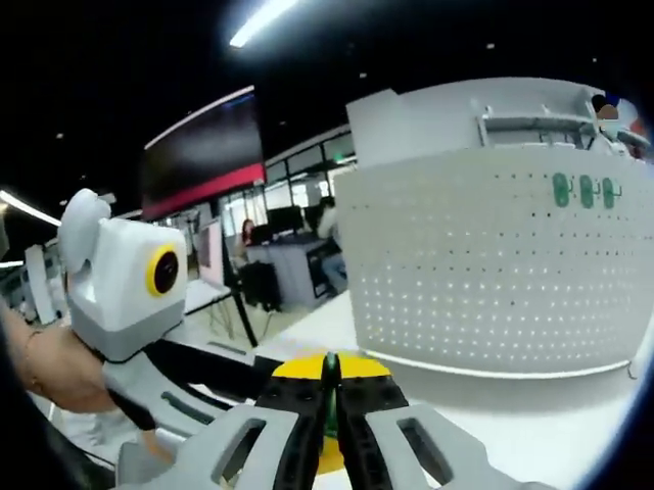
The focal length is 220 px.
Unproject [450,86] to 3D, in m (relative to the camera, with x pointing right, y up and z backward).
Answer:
(1.517, 2.126, -1.824)

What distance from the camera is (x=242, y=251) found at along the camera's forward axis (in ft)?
9.734

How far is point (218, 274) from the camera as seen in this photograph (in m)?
0.678

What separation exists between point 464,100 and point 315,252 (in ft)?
8.990

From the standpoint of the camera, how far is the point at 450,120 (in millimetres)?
2025

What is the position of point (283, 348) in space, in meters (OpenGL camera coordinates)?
(-0.119, -0.242, -0.499)

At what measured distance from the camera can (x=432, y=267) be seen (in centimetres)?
30.2

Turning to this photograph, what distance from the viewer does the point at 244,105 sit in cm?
52.0

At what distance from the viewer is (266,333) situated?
2.136m

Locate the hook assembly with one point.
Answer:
(329, 413)

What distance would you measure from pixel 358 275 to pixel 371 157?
8.868 ft

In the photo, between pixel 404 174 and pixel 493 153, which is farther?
pixel 404 174

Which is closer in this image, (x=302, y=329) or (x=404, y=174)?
(x=404, y=174)

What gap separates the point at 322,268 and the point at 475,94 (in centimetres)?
301.7

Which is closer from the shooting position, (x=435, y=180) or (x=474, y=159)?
(x=474, y=159)

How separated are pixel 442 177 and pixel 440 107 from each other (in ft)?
9.085

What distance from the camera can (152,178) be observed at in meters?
0.581

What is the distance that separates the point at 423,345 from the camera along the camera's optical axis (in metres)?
0.341

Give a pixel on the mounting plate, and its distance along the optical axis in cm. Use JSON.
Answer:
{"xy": [491, 265], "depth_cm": 24.3}
